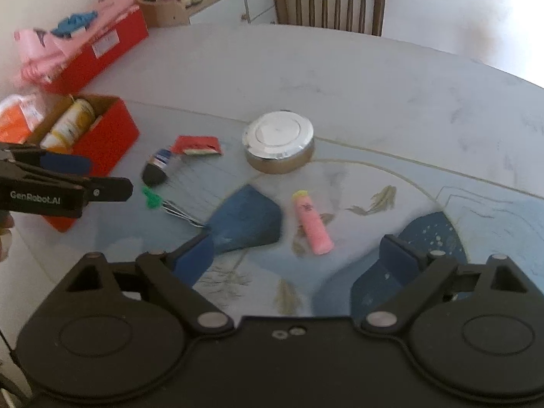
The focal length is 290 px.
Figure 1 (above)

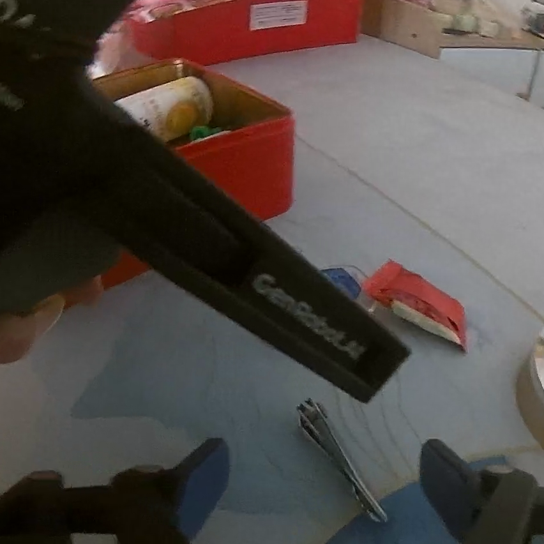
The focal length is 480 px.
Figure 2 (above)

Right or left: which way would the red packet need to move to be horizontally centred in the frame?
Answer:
left
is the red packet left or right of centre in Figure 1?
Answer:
left
